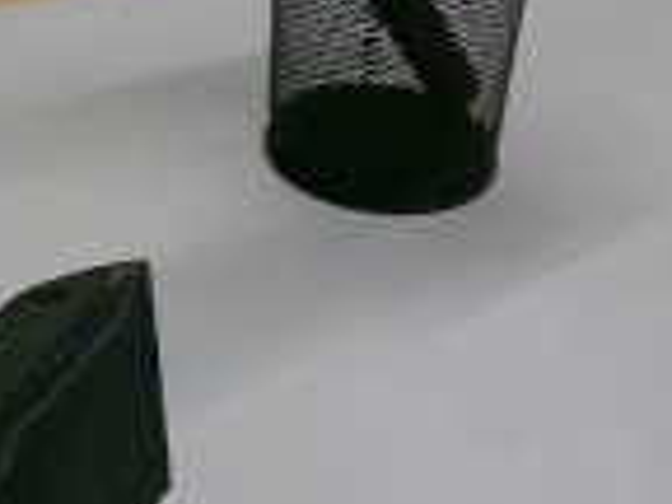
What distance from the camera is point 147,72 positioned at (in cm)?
40.8

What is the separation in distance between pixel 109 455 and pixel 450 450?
6.66 inches

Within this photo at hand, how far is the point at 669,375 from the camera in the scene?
27.9cm

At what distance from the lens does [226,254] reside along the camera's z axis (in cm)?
31.2

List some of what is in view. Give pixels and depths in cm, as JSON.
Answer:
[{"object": "cup", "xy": [403, 21], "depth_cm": 30.0}]

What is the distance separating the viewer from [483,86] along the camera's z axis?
323 millimetres

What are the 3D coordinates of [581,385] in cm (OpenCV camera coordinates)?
(6.8, 3.7, 27.3)

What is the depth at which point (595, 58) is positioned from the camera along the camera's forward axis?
1.504 feet

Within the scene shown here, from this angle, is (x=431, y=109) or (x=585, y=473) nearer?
(x=585, y=473)

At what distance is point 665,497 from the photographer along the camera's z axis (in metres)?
0.240

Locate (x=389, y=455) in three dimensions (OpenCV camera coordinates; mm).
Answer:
(14, 50, 248)

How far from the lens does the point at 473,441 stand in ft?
0.833

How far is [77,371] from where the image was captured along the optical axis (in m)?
0.086

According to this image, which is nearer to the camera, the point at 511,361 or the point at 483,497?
the point at 483,497

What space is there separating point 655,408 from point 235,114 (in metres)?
0.194

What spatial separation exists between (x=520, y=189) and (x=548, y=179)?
0.014 metres

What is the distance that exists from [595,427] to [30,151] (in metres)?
0.205

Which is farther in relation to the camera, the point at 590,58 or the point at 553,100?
the point at 590,58
